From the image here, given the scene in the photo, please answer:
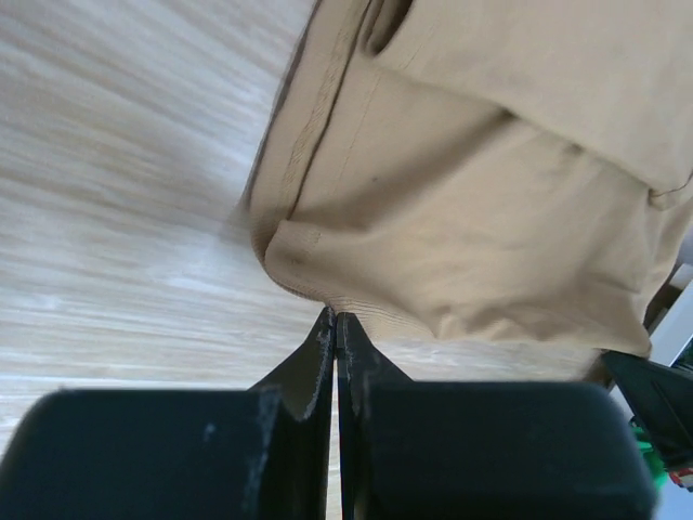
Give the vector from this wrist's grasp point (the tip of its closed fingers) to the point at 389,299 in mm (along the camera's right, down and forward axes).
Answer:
(26, 2, 81)

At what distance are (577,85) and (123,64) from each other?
0.224 metres

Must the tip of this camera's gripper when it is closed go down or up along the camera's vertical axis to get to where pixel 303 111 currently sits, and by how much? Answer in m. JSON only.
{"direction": "up", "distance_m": 0.075}

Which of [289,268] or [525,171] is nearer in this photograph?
[289,268]

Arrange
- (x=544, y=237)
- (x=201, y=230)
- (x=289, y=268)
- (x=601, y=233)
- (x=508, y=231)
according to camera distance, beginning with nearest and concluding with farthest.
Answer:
(x=201, y=230), (x=289, y=268), (x=508, y=231), (x=544, y=237), (x=601, y=233)

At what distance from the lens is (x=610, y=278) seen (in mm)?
371

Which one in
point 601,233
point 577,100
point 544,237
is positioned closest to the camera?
point 577,100

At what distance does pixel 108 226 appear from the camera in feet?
0.458

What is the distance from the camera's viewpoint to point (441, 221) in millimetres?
232

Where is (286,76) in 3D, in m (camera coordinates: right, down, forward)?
(-0.022, -0.066, 0.150)

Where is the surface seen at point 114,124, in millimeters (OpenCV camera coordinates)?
(-70, -42, 127)

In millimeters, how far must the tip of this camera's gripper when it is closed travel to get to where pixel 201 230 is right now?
60

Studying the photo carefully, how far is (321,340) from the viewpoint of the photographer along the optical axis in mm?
107

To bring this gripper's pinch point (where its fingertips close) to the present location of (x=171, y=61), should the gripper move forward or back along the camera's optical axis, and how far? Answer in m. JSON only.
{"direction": "back", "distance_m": 0.022}

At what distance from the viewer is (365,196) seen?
0.640 feet

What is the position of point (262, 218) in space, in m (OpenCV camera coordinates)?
(-0.034, -0.018, 0.169)

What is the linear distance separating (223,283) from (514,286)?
0.219 meters

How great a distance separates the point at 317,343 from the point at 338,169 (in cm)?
9.6

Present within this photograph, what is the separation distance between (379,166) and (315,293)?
6.4 cm

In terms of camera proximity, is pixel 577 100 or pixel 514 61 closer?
pixel 514 61

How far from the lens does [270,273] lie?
17.7 centimetres

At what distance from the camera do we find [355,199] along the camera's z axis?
7.59 inches

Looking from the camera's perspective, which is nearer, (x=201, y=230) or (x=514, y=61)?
(x=201, y=230)

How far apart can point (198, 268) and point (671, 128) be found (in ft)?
1.121

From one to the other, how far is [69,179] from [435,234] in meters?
0.171

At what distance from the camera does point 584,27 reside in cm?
21.7

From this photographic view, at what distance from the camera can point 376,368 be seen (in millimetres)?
89
